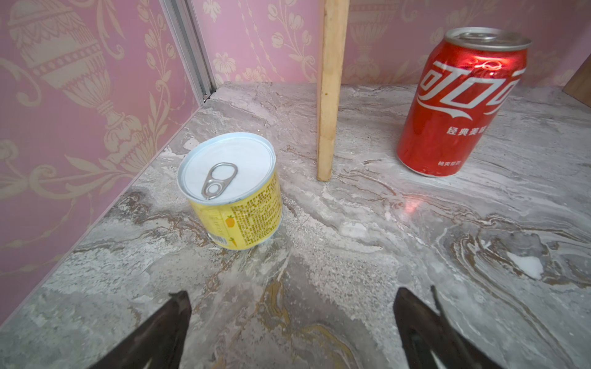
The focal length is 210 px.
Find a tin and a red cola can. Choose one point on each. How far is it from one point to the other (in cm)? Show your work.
Tin: at (226, 178), depth ≈ 15.2 cm
Red cola can: at (475, 67), depth ≈ 14.9 cm
Offset in the image plane ≈ 19.5 cm
Depth offset = 15.2 − 14.9 = 0.3 cm
Total distance = √(offset in the image plane² + depth offset²) = √(19.5² + 0.3²) = 19.5 cm
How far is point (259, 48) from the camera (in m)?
0.396
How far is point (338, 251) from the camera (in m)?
0.174
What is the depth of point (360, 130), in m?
0.289
